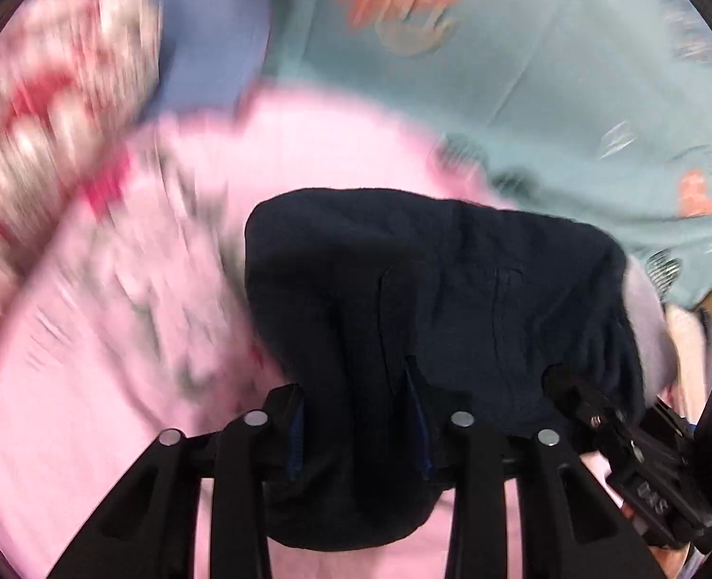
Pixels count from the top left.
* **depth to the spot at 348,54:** 10 in
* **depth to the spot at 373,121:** 11 in
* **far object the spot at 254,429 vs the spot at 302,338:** the spot at 302,338
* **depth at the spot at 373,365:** 5 in
